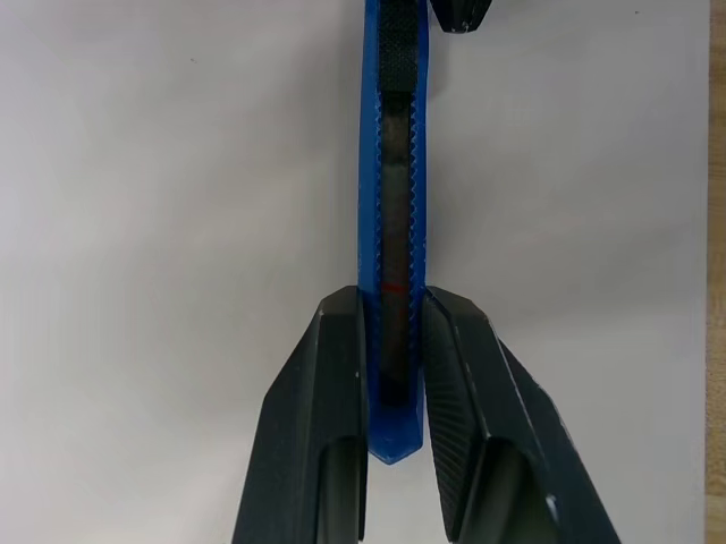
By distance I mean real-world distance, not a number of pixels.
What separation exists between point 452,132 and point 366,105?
0.073 ft

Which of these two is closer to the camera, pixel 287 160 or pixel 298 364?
pixel 298 364

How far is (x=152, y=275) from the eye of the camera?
110mm

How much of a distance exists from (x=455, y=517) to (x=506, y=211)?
67mm

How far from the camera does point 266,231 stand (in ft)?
0.353

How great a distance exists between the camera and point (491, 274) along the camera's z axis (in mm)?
105

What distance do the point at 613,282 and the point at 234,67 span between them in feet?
0.346

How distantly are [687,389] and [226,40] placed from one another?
0.460 feet

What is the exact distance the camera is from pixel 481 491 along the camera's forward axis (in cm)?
6.2

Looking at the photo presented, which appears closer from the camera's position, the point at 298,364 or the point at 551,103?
the point at 298,364

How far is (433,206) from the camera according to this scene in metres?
0.106

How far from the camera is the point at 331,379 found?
0.066 meters

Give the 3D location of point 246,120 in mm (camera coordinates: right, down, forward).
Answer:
(-28, -37, 109)

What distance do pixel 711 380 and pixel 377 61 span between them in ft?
0.348

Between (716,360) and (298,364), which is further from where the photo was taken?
(716,360)

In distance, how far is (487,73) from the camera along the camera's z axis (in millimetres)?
107

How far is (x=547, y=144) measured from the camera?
106 millimetres

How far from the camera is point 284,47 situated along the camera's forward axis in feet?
0.360

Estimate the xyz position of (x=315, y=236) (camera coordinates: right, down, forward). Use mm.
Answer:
(-11, -9, 107)

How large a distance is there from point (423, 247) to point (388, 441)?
0.135ft

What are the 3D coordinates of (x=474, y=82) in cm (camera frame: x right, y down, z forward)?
(2.7, -4.6, 10.7)
